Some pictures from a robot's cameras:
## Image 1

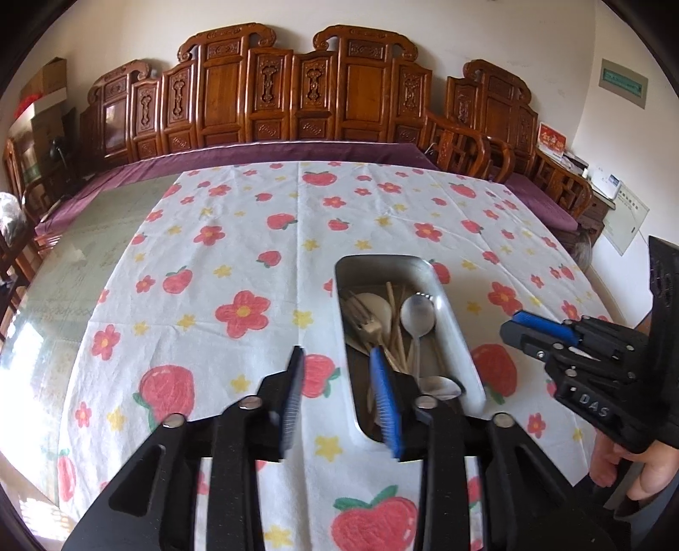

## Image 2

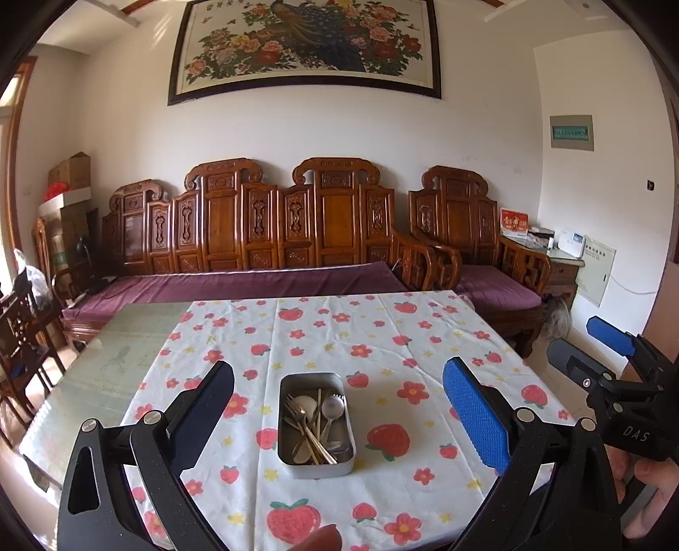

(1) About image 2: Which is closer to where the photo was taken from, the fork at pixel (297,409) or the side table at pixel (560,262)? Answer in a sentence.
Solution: Measured from the camera, the closer of the fork at pixel (297,409) and the side table at pixel (560,262) is the fork.
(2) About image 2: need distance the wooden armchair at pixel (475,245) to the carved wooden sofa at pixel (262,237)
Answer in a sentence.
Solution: Between the wooden armchair at pixel (475,245) and the carved wooden sofa at pixel (262,237), the distance is 139.4 cm.
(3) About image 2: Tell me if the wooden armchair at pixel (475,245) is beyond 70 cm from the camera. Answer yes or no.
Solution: Yes
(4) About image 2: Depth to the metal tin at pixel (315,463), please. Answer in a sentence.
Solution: The distance from the camera to the metal tin at pixel (315,463) is 34.8 cm.
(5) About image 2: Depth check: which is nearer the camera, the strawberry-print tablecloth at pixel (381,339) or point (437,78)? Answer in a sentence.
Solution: Of the strawberry-print tablecloth at pixel (381,339) and point (437,78), the shallower in depth is the strawberry-print tablecloth at pixel (381,339).
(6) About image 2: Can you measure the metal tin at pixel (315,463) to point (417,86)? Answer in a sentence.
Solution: The segment joining the metal tin at pixel (315,463) and point (417,86) has a length of 190.5 cm.
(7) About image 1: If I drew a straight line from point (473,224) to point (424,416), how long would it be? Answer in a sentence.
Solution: From point (473,224) to point (424,416) it is 52.8 cm.
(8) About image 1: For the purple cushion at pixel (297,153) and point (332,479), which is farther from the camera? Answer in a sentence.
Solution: Depth comparison of the purple cushion at pixel (297,153) and point (332,479): the farther is the purple cushion at pixel (297,153).
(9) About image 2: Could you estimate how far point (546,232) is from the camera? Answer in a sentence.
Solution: Relative to the camera, point (546,232) sits at a depth of 152.6 cm.
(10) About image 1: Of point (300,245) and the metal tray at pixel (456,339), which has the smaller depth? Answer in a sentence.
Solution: Of the two, point (300,245) and the metal tray at pixel (456,339), the one nearest the camera is the metal tray at pixel (456,339).
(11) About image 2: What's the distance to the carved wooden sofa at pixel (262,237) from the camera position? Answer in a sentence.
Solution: From where the picture was taken, the carved wooden sofa at pixel (262,237) is about 147.9 cm away.
